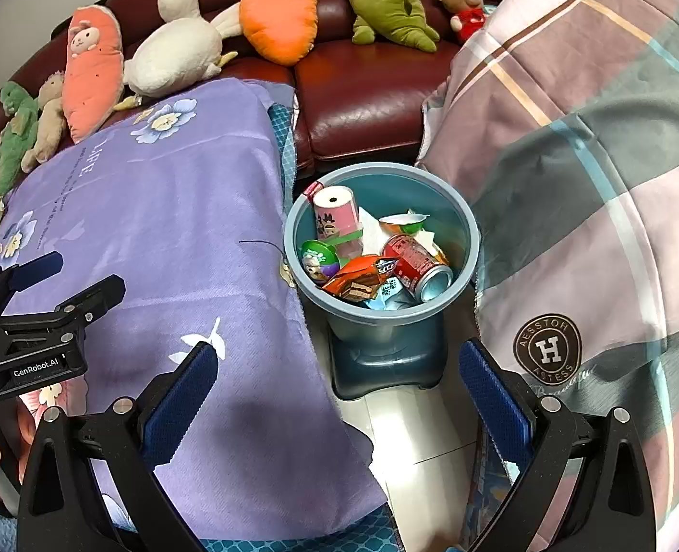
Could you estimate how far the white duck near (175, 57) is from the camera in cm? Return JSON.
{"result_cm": 47.2}
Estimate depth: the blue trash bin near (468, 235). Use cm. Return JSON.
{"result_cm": 32.9}
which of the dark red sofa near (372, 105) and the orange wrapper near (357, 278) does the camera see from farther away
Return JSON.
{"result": "dark red sofa"}
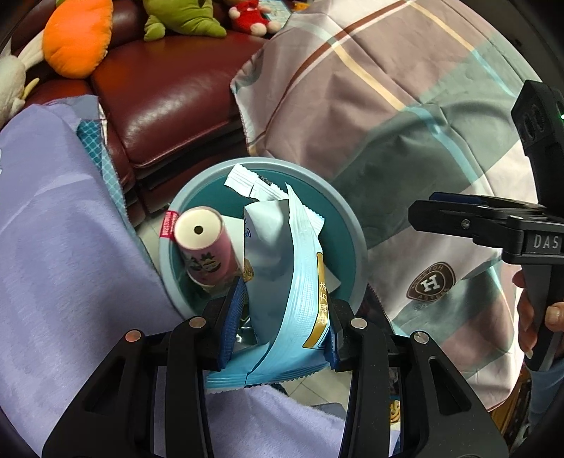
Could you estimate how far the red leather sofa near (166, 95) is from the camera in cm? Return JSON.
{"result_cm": 30.4}
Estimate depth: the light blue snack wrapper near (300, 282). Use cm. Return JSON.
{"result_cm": 8.2}
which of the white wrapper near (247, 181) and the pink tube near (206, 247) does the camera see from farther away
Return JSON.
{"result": "pink tube"}
